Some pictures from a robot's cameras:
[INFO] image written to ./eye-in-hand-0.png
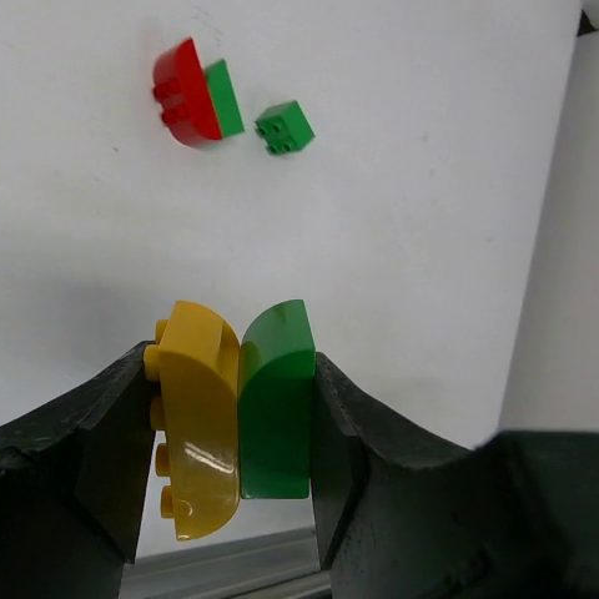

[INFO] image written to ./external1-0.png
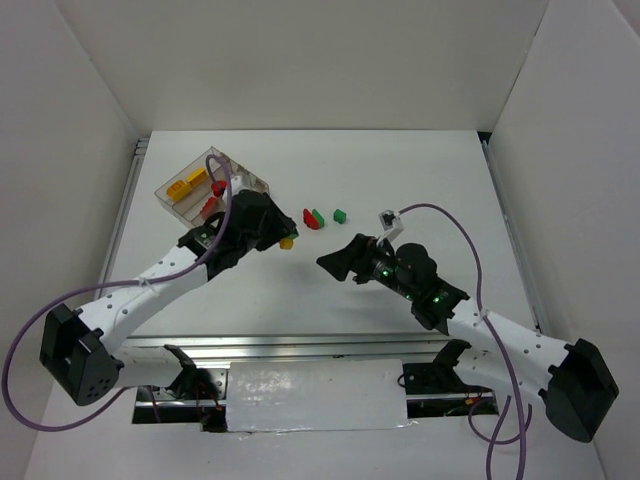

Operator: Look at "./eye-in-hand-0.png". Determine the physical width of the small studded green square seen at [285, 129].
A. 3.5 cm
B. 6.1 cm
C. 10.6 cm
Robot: A. 3.5 cm
